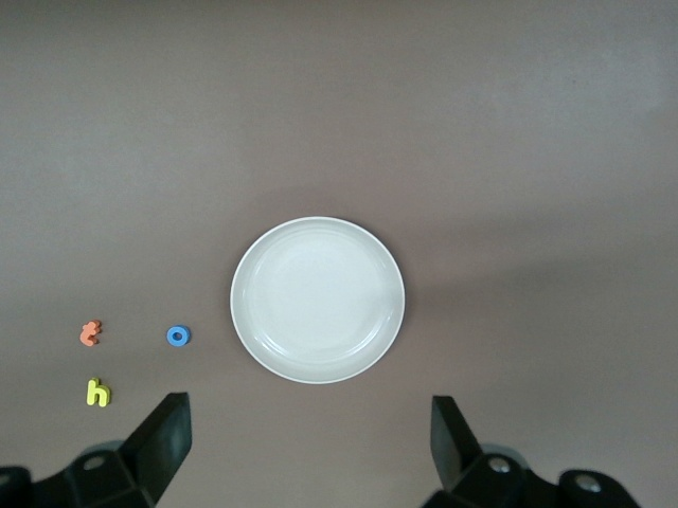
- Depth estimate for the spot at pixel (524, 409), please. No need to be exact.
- 52cm.
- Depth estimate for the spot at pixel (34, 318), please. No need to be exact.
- 49cm.
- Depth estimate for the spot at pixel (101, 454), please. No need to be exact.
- 11cm.
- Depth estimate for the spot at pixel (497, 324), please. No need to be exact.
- 50cm.
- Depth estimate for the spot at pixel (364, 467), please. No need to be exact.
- 53cm.
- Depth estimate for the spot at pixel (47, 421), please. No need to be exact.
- 51cm.
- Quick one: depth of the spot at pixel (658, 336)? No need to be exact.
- 51cm.
